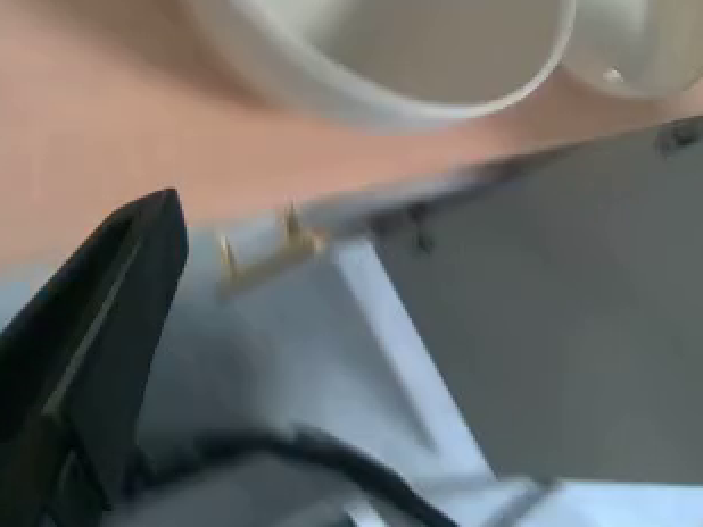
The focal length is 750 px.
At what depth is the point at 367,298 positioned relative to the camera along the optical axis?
1125mm

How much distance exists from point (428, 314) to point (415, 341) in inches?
6.02

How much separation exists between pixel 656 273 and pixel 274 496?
1.472 ft

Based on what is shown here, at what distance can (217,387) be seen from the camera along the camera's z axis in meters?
0.993

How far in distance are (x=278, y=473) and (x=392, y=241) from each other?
0.357 meters

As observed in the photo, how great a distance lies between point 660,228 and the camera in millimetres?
660

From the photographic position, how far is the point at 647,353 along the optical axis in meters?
0.735

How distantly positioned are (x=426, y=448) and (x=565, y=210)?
54.0 cm

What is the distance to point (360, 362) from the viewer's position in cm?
110.9

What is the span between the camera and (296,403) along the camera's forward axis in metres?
1.047

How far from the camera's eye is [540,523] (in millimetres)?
1262

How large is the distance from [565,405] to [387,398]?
0.318 meters

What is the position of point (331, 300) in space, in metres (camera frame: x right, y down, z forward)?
(-0.029, 0.054, 1.093)

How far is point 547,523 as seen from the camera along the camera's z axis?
50.04 inches

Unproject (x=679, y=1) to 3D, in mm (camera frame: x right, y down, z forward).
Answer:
(160, -129, 348)

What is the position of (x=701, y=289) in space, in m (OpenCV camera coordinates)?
(0.317, 0.024, 0.648)

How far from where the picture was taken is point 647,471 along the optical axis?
2.705ft

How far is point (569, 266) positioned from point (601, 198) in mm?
92
